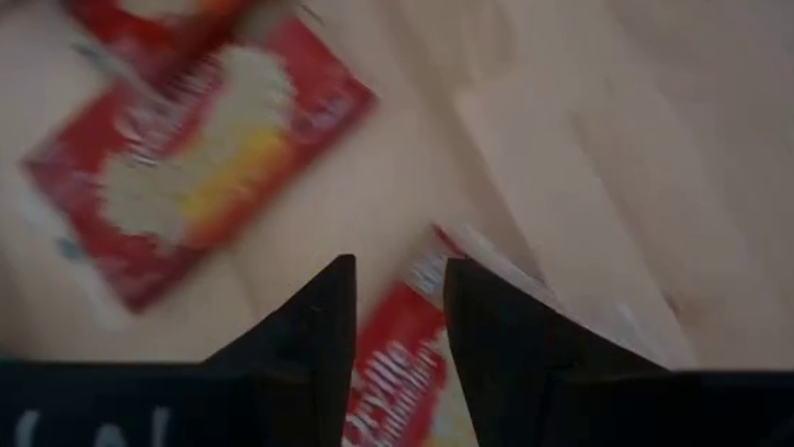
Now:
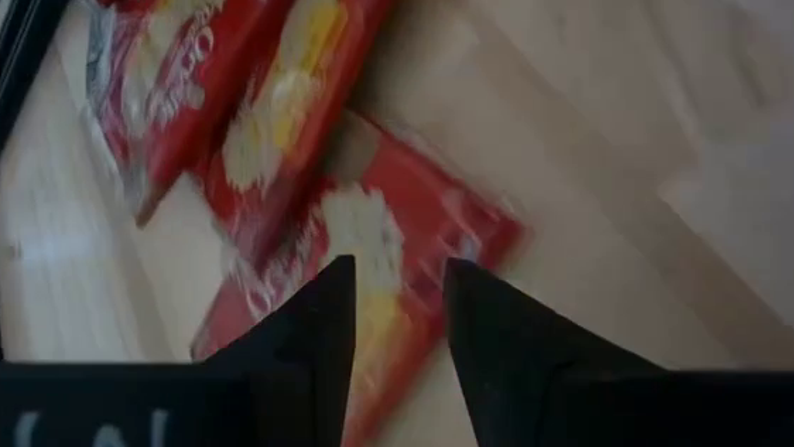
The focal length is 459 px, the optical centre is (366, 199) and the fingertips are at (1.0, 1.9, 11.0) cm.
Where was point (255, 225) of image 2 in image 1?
[155, 50]
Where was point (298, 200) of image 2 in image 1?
[204, 42]
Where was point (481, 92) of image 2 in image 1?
[368, 8]
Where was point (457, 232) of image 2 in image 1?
[334, 94]
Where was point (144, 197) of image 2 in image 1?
out of view
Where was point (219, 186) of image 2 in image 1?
[103, 9]
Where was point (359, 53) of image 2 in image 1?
out of view
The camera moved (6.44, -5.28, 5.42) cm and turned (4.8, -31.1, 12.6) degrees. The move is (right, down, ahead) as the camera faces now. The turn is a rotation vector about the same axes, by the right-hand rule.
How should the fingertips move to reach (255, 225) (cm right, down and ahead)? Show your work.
Same point in image 1: (155, 50)
Lens distortion: small
Without the rotation = (155, 50) rotated by (-4.8, 31.1, -12.6) degrees = (397, 122)
Parallax in x = 397 − 255 = 142 px
Pixels from centre = 397 − 366 = 31 px
Depth = (focal length × move right − pixels from centre × move ahead) ÷ parallax = (459 × 6.44 − 31 × 5.42) ÷ 142 = (2955.96 − 168.02) ÷ 142 = 2787.94 ÷ 142 = 19.6 cm
Right of the camera = (x − centre x) × depth ÷ focal length = (255 − 366) × 19.6 ÷ 459 = -4.7 cm
Down from the camera = (y − centre y) × depth ÷ focal length = (225 − 199) × 19.6 ÷ 459 = 1.1 cm
From the fingertips = (right, down, depth) − fingertips = (-4.7, 1.1, 19.6) − (1.0, 1.9, 11.0) = (-5.7, -0.8, 8.6) cm
Between the fingers? no
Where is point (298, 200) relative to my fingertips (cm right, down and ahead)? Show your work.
Same point in image 1: (204, 42)
Lens distortion: small
Without the rotation = (204, 42) rotated by (-4.8, 31.1, -12.6) degrees = (435, 101)
Parallax in x = 435 − 298 = 137 px
Pixels from centre = 435 − 366 = 69 px
Depth = (focal length × move right − pixels from centre × move ahead) ÷ parallax = (459 × 6.44 − 69 × 5.42) ÷ 137 = (2955.96 − 373.98) ÷ 137 = 2581.98 ÷ 137 = 18.8 cm
Right of the camera = (x − centre x) × depth ÷ focal length = (298 − 366) × 18.8 ÷ 459 = -2.8 cm
Down from the camera = (y − centre y) × depth ÷ focal length = (200 − 199) × 18.8 ÷ 459 = 0.0 cm
From the fingertips = (right, down, depth) − fingertips = (-2.8, 0.0, 18.8) − (1.0, 1.9, 11.0) = (-3.8, -1.9, 7.8) cm
Between the fingers? no
